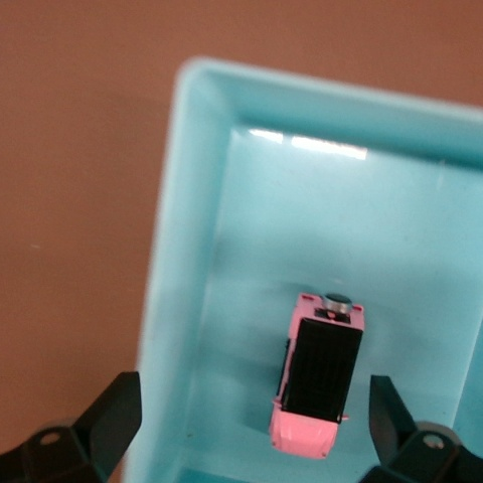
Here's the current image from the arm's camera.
**Question:** Let's figure out how wide the pink jeep toy located at (327, 324) is.
1. 0.05 m
2. 0.03 m
**Answer:** 1

**Question:** The length of the pink jeep toy located at (327, 324) is what?
1. 0.17 m
2. 0.12 m
**Answer:** 2

**Question:** So how far away from us is the pink jeep toy located at (327, 324) in this picture?
1. 0.26 m
2. 0.44 m
3. 0.73 m
**Answer:** 1

